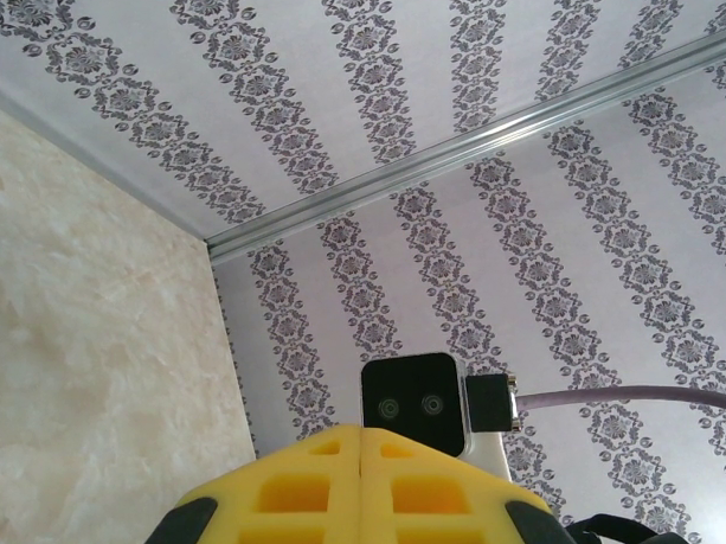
Q: Determine whether the point at [673, 121] or the point at [21, 354] is closer to the camera. Reply in plain English.
A: I'd say the point at [21, 354].
Q: Depth of the point at [649, 251] minus depth of the point at [436, 484]? Round it. Reply in plain English.
A: Roughly 61 cm.
Q: Of the point at [95, 382] and the point at [334, 288], which lies nearer to the camera? Reply in plain English.
A: The closer one is the point at [95, 382].
Q: How far apart are the point at [334, 288] and the point at [95, 382] in real space, point to point? Round it. Reply in plain English.
A: Straight line: 42 cm.
Q: Estimate how far from the lens the point at [410, 397] is. Round it. Reply in plain English.
A: About 19 cm.
Q: Using depth, how far is the point at [673, 121] from the point at [21, 354]? Round it. Reply in plain English.
A: Estimated: 89 cm.
